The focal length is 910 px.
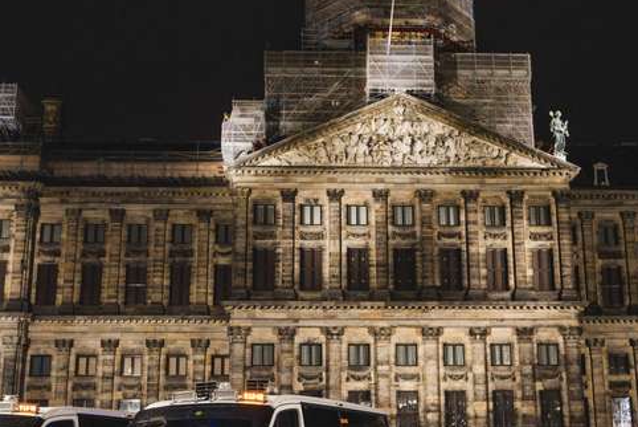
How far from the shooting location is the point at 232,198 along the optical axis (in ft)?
160

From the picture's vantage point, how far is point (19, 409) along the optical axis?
14.2 m

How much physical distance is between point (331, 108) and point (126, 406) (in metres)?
34.4

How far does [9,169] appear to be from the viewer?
4832cm

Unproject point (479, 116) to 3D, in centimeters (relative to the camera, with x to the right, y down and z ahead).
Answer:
(872, -527, 4952)

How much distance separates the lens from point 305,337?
44.0 meters

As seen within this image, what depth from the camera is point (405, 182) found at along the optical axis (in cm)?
4598

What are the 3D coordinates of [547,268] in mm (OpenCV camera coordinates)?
(11413, 2754, 45539)

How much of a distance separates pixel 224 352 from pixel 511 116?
20.0 meters

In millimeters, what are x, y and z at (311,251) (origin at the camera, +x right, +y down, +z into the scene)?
(-370, 1894, 45377)

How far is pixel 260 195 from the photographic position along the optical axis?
45.9 meters

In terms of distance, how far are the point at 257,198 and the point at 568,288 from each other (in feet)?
52.9

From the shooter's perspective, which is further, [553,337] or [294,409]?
[553,337]

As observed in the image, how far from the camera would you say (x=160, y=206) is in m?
48.8

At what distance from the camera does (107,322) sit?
46722mm

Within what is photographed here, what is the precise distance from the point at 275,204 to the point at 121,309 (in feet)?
32.5

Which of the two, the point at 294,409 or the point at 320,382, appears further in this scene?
the point at 320,382

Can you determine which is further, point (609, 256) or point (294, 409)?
point (609, 256)

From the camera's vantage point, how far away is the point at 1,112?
5172cm

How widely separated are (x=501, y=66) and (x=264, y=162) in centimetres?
1449

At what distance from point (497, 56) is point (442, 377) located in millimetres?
18079
